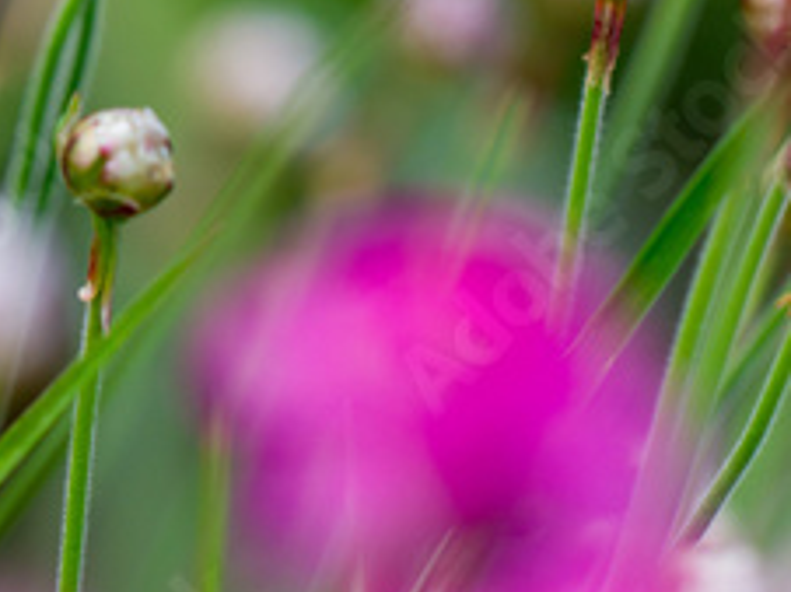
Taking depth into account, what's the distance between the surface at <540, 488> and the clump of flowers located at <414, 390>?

It's about 0.009 meters.

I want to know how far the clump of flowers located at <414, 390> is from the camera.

Its depth is about 0.172 meters.

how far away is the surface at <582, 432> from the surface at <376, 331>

That's roughly 0.012 meters.

